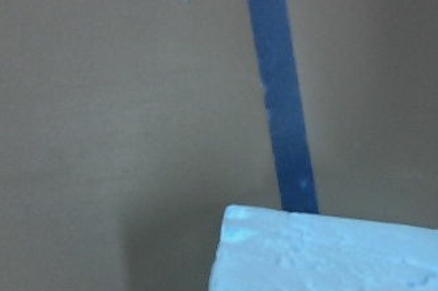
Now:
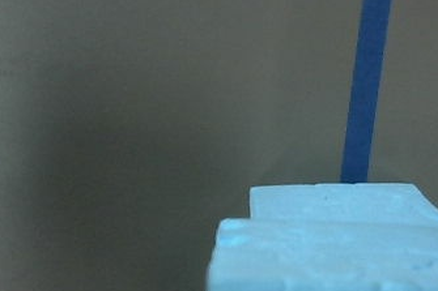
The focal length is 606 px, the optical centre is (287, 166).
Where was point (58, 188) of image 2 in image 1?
out of view
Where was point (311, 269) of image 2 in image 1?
moved
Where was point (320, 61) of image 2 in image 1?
out of view
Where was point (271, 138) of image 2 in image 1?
out of view
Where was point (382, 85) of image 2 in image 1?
out of view
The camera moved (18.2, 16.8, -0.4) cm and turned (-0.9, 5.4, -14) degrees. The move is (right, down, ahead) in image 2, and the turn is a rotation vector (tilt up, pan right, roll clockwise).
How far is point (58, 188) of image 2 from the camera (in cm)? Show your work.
Match in image 1: out of view, so can't triangulate
Depth by eye ≈ 22.0 cm
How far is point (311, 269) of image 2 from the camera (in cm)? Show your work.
Match in image 1: it moved, so can't triangulate
Depth by eye ≈ 11.7 cm
